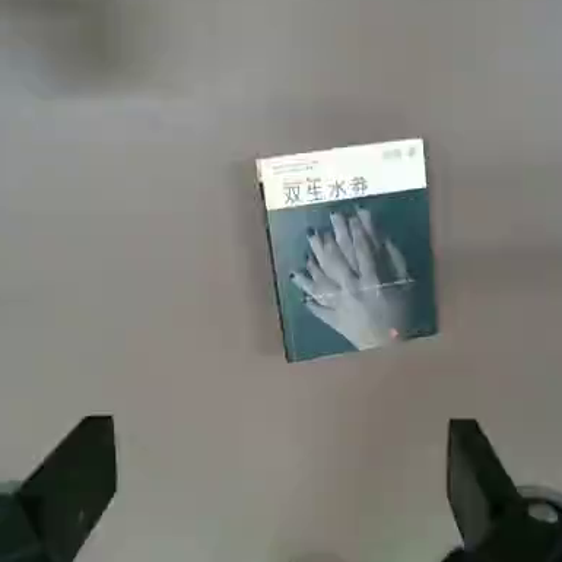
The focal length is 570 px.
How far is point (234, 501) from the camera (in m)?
0.673
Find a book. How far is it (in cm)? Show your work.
Location: (349, 238)
Opposite edges: (338, 148), (369, 347)
Size in pixels = sqrt((369 - 338)^2 + (347 - 148)^2) = 201 px
Actual size ≈ 20.8 cm
Depth = focal length * actual size / size in pixels = 570 * 20.8 / 201 = 59.0 cm
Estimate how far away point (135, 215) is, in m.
0.599
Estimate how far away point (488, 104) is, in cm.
56.6
